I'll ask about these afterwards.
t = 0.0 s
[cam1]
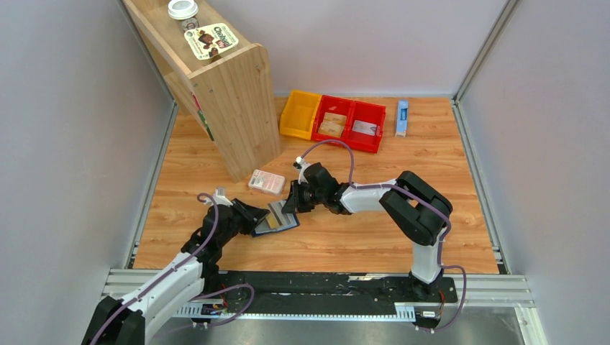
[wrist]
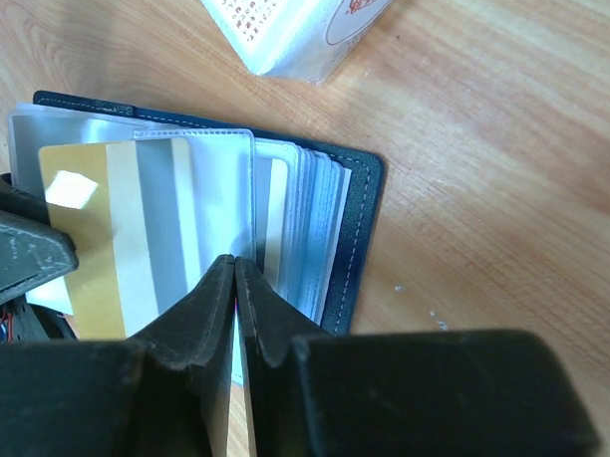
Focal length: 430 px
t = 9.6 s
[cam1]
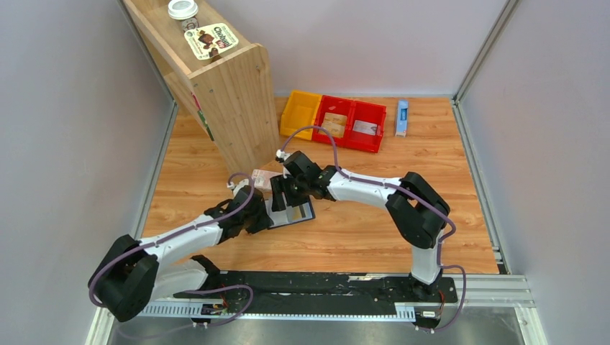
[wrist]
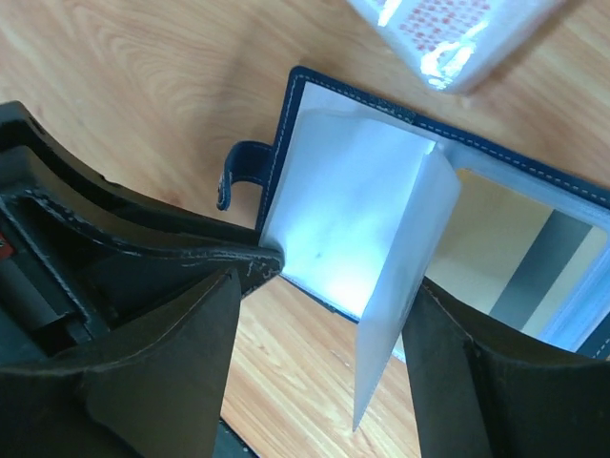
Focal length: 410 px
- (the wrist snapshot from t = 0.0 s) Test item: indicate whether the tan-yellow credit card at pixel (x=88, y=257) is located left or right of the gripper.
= left
